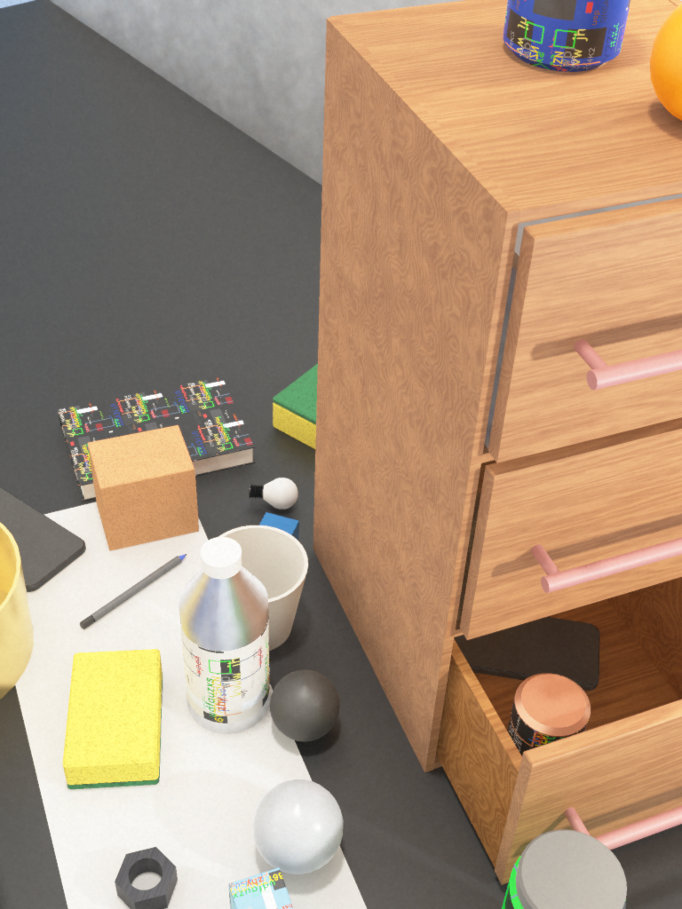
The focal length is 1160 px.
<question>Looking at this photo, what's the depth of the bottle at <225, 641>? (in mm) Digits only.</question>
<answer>868</answer>
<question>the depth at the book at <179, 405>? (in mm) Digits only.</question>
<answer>1222</answer>
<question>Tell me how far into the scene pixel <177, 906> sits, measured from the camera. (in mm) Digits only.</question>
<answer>839</answer>
